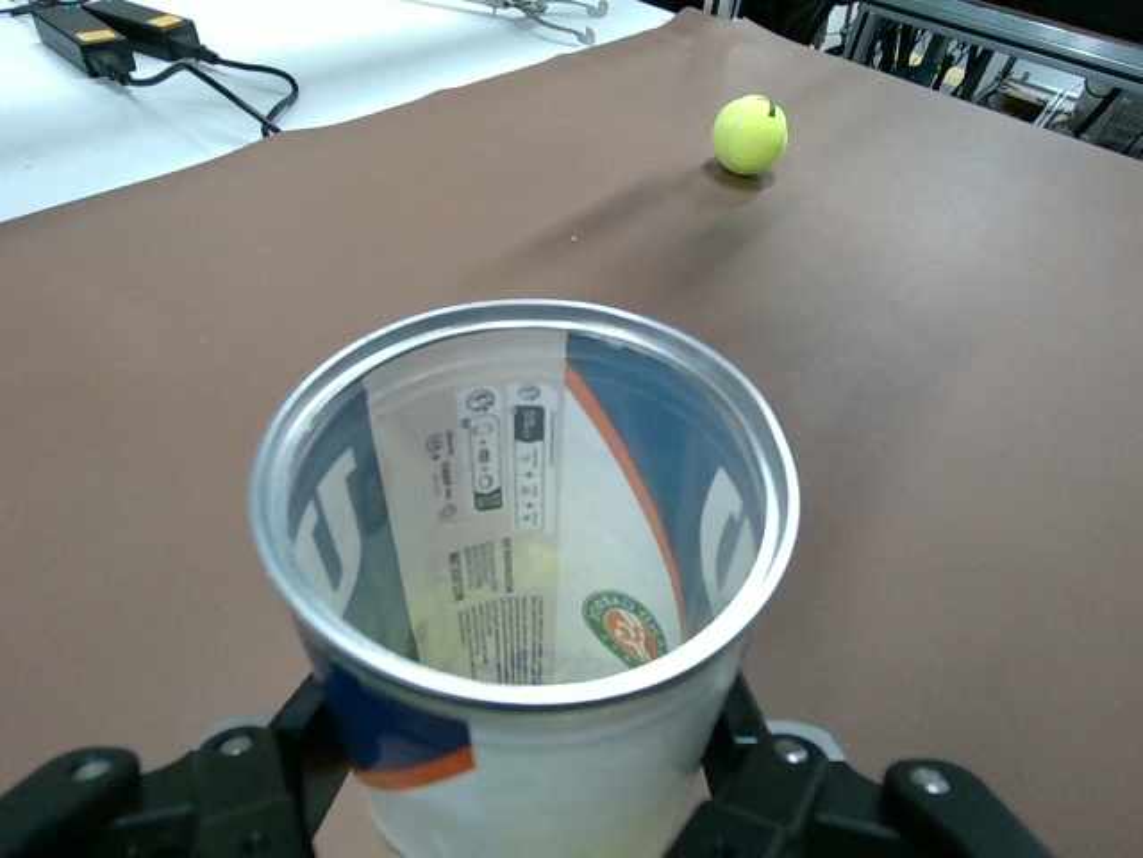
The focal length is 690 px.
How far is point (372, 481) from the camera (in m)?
0.129
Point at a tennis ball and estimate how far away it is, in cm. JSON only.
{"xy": [747, 134], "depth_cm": 60.3}
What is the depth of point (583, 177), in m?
0.596
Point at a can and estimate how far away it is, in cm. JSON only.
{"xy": [525, 504], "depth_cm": 15.1}
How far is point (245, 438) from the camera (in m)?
0.354
